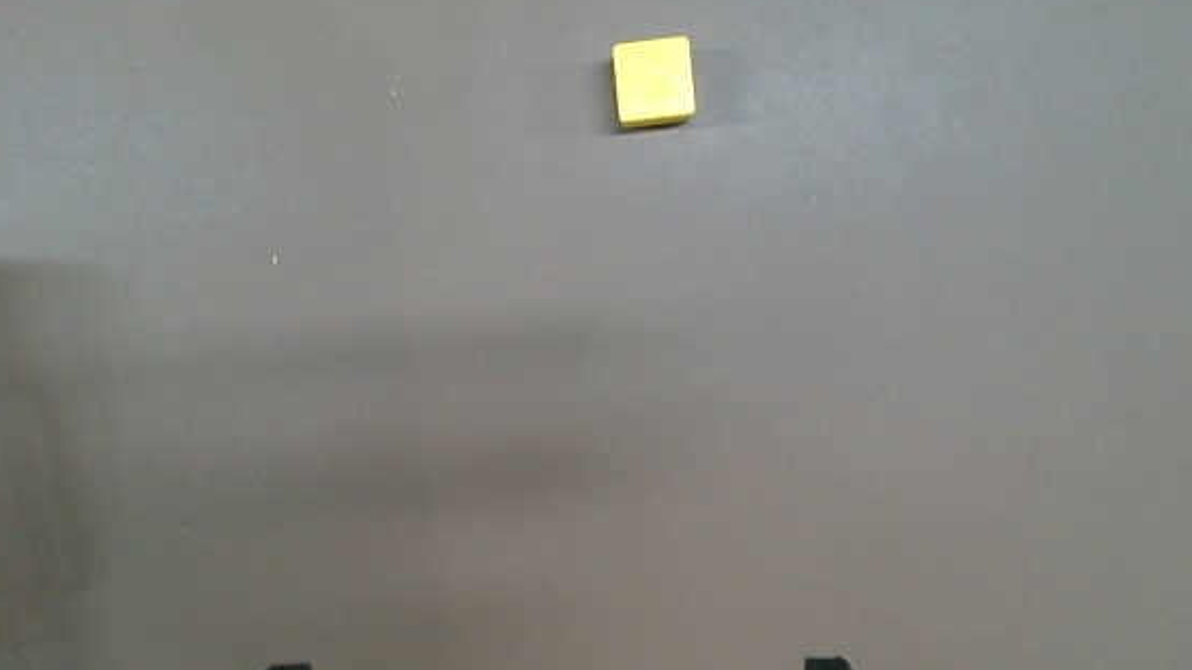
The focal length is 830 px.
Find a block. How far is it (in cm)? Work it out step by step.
Location: (656, 89)
Edges: (650, 38), (658, 126)
Span in the image = sqrt((658 - 650)^2 + (126 - 38)^2) = 88 px
True span ≈ 5.6 cm
Distance = focal length * true span / span in the image = 830 * 5.6 / 88 = 52.8 cm
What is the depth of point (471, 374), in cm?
63.6
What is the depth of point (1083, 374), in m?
0.613
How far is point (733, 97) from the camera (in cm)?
58.6
